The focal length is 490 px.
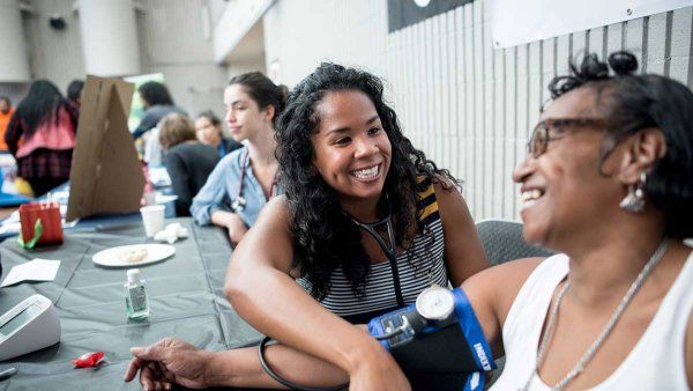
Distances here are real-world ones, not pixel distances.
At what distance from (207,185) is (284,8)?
330cm

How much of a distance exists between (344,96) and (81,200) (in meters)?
1.95

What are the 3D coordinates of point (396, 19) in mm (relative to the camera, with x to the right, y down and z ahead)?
(287, -1006, 2801)

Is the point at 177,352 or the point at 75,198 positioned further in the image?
the point at 75,198

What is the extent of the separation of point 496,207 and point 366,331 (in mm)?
1312

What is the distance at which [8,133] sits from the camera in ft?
12.6

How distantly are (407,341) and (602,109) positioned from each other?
0.58 metres

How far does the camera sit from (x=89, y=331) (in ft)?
4.49

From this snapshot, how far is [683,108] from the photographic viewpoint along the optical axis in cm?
69

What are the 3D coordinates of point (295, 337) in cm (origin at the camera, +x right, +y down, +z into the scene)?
(-11, 29, 101)

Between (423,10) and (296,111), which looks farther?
(423,10)

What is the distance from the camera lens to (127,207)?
9.31 feet

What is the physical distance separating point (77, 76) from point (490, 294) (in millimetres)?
11922

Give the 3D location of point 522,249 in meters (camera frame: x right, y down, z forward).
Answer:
(0.54, 0.16, 1.50)

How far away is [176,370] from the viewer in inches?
42.4

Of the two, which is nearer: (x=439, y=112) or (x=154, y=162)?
(x=439, y=112)

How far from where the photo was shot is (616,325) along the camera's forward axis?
0.79 metres

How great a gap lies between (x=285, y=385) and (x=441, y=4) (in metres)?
1.89

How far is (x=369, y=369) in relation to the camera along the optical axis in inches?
35.8

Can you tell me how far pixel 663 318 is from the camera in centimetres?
71

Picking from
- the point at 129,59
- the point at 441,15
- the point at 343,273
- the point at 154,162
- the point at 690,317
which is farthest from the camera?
the point at 129,59

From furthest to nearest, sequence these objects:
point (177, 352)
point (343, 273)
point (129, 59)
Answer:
point (129, 59) → point (343, 273) → point (177, 352)

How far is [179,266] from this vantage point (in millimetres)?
1909
